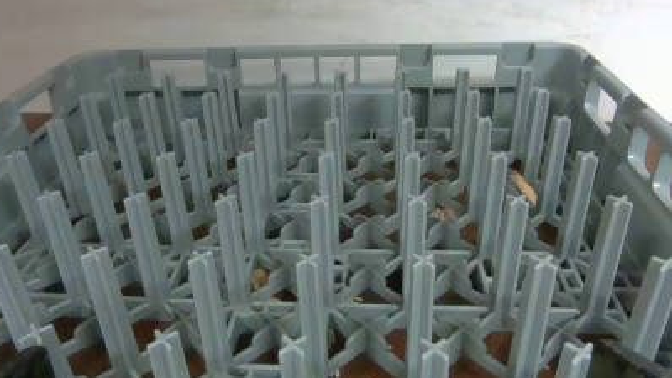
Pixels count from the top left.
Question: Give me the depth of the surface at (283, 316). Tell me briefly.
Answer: It's roughly 12.8 in from the lens.

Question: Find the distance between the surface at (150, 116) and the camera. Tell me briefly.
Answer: Its depth is about 20.2 in.

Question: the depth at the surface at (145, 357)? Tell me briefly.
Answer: Depth: 11.9 in.

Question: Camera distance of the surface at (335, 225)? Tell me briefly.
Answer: Close to 15.8 in.

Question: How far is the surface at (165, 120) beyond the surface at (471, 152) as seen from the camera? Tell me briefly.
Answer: 4.0 in more distance.

